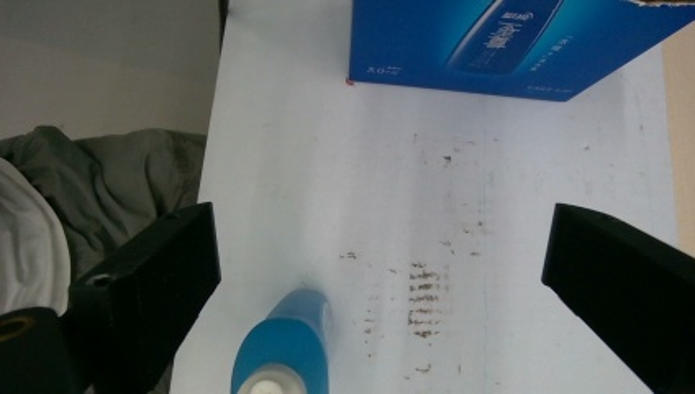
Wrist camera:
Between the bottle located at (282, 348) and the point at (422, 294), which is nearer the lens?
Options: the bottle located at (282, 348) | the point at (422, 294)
the bottle located at (282, 348)

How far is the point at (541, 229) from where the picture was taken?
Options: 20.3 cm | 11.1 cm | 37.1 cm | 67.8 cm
37.1 cm

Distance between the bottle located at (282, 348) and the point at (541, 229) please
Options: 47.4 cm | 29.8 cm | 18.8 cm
29.8 cm

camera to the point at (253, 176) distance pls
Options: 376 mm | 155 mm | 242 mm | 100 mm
376 mm

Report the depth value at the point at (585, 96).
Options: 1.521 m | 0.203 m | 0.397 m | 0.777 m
0.397 m

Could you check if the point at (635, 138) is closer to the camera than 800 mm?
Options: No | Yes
Yes

